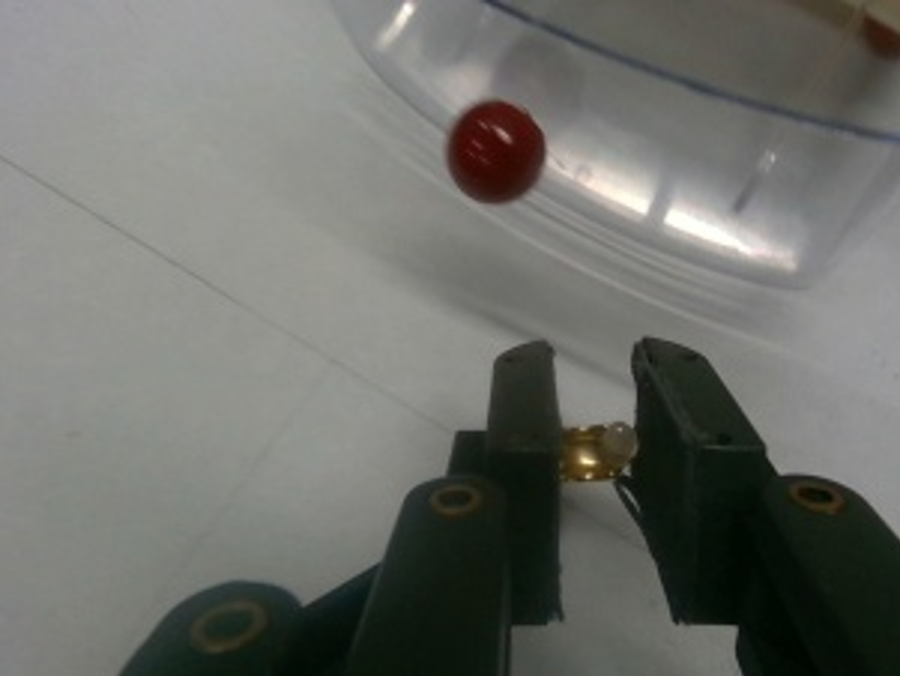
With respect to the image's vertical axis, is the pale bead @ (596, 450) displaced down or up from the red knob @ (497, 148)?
down

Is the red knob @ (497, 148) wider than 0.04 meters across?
no

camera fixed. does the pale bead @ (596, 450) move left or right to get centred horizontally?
left

